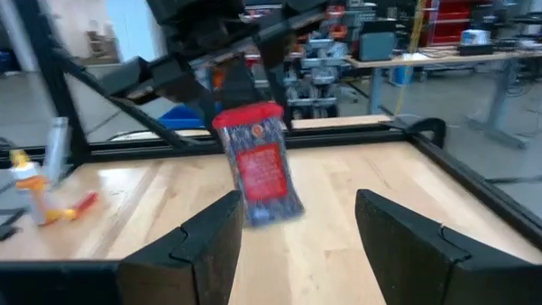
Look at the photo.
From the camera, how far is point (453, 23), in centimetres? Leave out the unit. 425
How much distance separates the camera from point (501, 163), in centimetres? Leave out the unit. 220
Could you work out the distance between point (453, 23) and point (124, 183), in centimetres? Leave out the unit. 513
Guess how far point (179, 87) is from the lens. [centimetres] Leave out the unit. 22
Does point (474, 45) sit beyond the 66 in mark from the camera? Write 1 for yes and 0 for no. 1
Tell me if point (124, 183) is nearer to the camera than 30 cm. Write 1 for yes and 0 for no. 0
